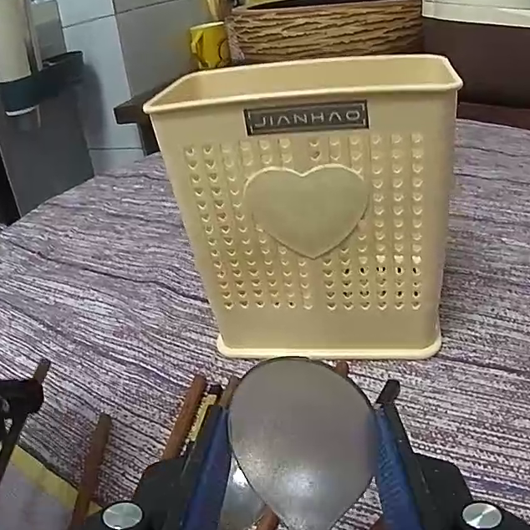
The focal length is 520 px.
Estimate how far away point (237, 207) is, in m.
0.24
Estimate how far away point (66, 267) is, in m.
0.42
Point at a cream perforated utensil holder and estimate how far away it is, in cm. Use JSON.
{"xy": [310, 173], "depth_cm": 22.5}
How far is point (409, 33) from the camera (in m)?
0.78
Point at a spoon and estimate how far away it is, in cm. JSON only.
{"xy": [301, 426], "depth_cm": 11.2}
